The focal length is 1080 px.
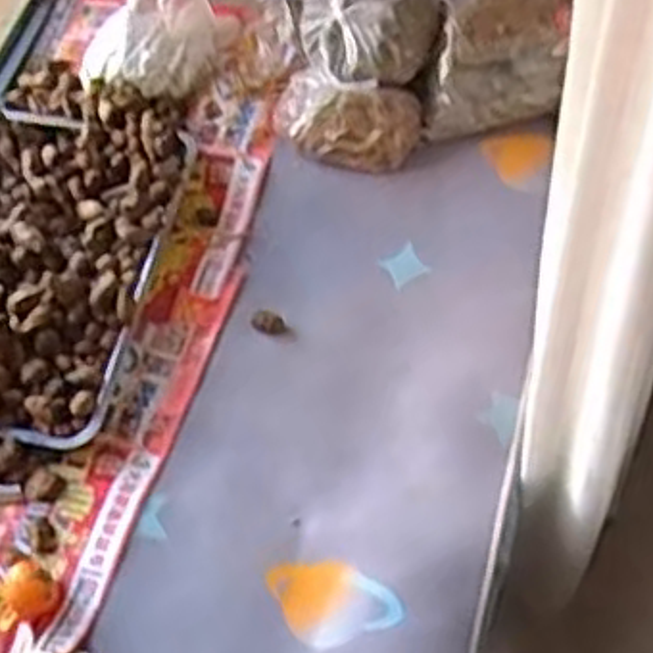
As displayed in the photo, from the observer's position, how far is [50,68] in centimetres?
165.9

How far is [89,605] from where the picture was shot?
3.772 feet

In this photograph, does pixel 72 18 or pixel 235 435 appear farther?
pixel 72 18

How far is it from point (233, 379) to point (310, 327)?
12.3 centimetres

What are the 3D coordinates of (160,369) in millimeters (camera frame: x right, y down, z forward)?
(-209, 54, 1350)

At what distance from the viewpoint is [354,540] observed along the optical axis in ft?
3.85

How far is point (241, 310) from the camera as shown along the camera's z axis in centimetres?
140.6

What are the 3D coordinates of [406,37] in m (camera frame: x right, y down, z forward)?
(0.104, -0.382, 1.467)

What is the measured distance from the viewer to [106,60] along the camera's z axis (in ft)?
5.21

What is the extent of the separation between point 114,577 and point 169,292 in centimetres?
40.3

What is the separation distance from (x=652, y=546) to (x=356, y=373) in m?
0.47

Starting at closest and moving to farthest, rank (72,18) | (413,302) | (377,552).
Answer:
(377,552), (413,302), (72,18)

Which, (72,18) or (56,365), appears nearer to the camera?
(56,365)

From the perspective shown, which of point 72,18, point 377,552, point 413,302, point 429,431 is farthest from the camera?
point 72,18

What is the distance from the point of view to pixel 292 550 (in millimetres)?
1178

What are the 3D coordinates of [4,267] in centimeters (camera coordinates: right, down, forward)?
(-42.1, -7.7, 139.7)

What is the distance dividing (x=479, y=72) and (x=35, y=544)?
2.770 feet

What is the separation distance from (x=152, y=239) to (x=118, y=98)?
10.24 inches

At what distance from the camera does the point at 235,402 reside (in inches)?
51.99

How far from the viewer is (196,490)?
4.068 feet

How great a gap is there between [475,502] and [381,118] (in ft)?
1.84

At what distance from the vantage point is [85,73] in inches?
62.68

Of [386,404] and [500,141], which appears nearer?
[386,404]
